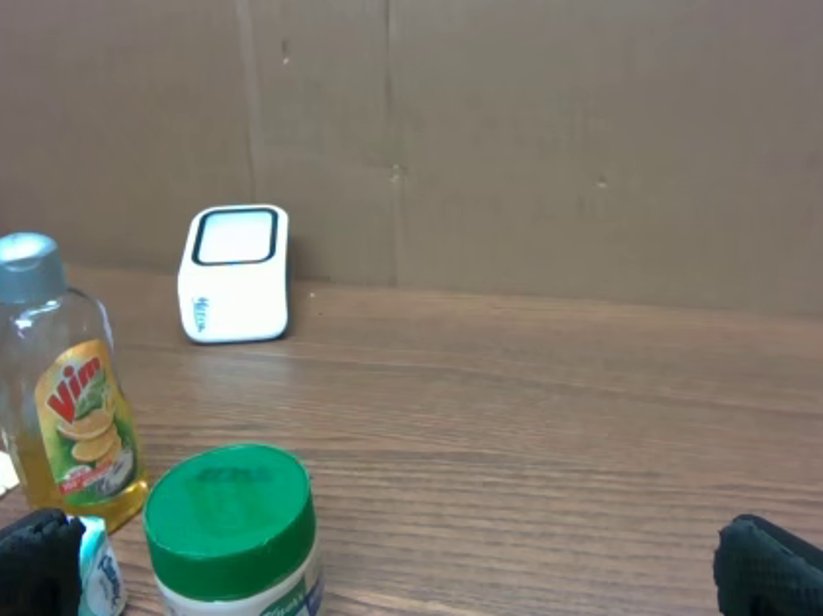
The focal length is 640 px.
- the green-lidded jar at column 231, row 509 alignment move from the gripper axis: 7.2 cm to the left, then 10.2 cm down
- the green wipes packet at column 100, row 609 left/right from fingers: 14.1 cm to the left
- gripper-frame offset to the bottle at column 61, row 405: 17.4 cm to the left, then 9.9 cm down, then 18.9 cm forward
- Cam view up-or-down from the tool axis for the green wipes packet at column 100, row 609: Down
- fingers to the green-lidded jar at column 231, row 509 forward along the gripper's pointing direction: 12.1 cm
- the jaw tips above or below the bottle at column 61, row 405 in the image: Below
